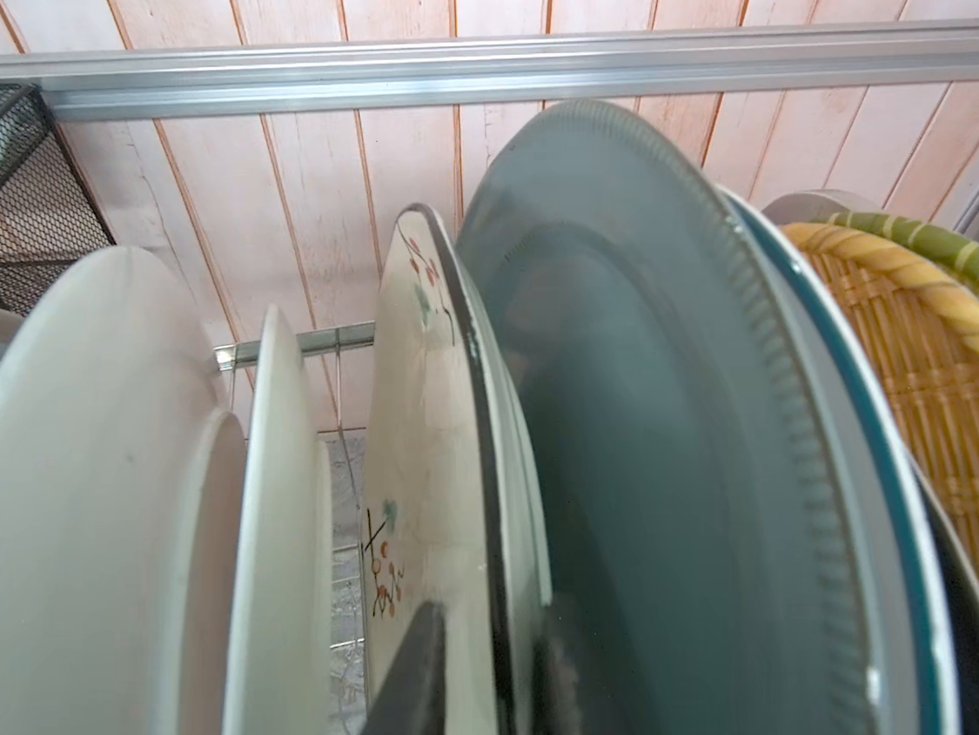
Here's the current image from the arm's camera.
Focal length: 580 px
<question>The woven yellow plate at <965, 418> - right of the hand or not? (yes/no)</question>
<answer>yes</answer>
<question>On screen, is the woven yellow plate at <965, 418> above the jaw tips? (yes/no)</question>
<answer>yes</answer>
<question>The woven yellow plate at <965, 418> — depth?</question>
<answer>145 mm</answer>
